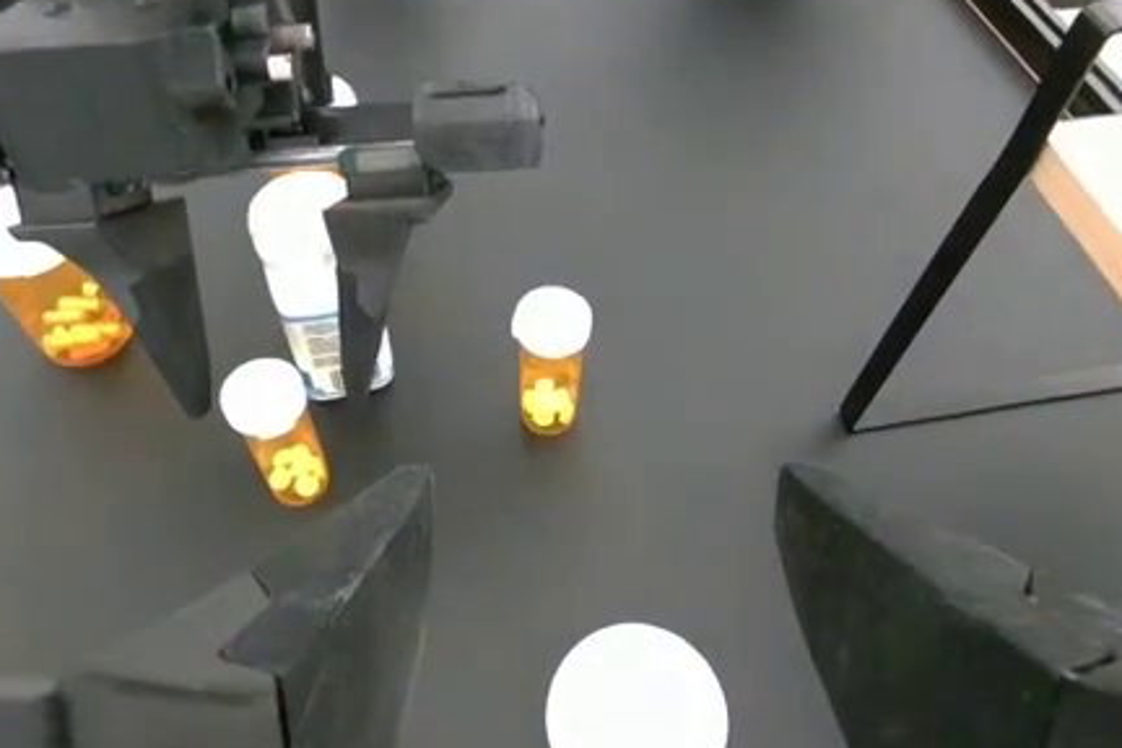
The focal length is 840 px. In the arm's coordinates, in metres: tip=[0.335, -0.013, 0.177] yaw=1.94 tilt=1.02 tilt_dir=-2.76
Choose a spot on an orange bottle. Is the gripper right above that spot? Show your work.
Orange bottle: pixel (635, 718)
Spot straight below the gripper: (575, 730)
Offset right in the picture: about 0.014 m
Offset up in the picture: about 0.003 m
Picture right, in the arm's axes = (cos(yaw), sin(yaw)) = (cos(1.94), sin(1.94)) = (-0.361, 0.933)
Picture up, in the arm's axes = (-sin(yaw), cos(yaw)) = (-0.933, -0.361)
Move = offset right * picture right + offset up * picture up = 0.014 * (-0.361, 0.933) + 0.003 * (-0.933, -0.361) = (-0.008, 0.012) m
New position = tip + move = (0.335, -0.013) + (-0.008, 0.012) = (0.327, -0.001) m
Length of the move = sqrt((-0.008)^2 + 0.012^2) = 0.014 m
Lined up (within 0.02 m)? 0.014 < 0.02, so yes
